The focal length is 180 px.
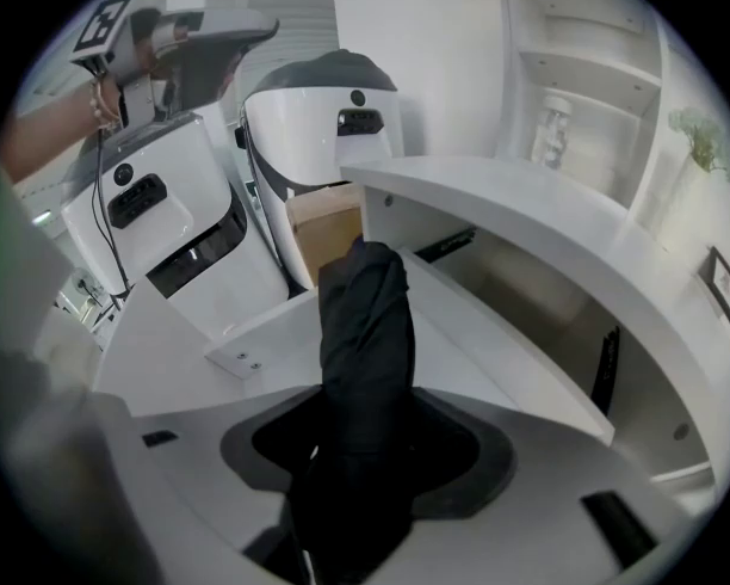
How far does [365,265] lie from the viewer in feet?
0.35

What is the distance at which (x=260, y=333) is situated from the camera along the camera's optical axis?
201 millimetres

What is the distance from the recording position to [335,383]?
0.10 metres

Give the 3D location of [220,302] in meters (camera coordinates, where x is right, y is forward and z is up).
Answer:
(-0.481, 0.505, -0.030)

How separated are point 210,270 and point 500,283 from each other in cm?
93.7

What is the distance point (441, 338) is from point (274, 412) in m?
0.23

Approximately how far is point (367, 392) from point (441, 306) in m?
0.17

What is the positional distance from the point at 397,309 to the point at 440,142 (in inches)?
32.20

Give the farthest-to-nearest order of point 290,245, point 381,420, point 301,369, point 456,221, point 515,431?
point 290,245
point 456,221
point 301,369
point 381,420
point 515,431

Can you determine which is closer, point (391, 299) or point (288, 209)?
point (391, 299)

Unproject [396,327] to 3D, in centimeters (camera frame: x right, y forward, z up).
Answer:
(1.9, 10.3, -2.1)

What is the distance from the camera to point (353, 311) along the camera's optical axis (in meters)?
0.10

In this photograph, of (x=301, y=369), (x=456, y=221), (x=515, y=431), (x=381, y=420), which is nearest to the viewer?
(x=515, y=431)

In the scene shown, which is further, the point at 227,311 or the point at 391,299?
the point at 227,311

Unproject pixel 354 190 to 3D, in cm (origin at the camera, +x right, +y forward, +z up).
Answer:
(-2.3, 36.4, 22.3)

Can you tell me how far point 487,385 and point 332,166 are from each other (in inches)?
24.30

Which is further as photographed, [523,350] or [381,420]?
[523,350]

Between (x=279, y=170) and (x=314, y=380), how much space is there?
577 millimetres

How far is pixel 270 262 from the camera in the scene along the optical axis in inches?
26.48

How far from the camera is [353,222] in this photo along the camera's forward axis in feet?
1.06

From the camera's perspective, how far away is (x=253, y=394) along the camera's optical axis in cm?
21.4

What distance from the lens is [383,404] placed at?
91 millimetres

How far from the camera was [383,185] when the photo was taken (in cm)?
13.1
